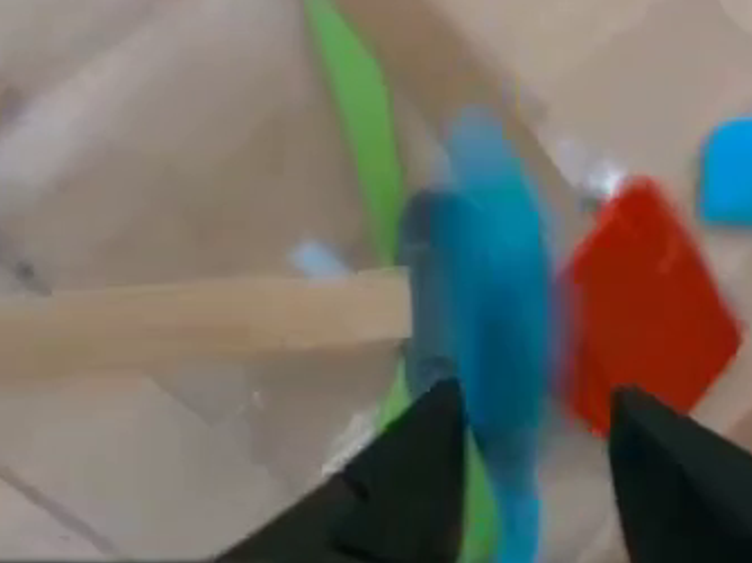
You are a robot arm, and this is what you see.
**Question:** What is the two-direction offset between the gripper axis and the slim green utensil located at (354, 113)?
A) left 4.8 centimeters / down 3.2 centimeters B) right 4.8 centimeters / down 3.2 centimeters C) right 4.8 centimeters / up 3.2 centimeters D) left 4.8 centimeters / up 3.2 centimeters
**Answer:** D

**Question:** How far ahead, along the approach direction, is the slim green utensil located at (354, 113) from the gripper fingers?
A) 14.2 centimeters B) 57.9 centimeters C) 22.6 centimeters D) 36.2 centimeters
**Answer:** A

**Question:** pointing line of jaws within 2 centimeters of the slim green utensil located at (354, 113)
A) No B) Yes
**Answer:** A

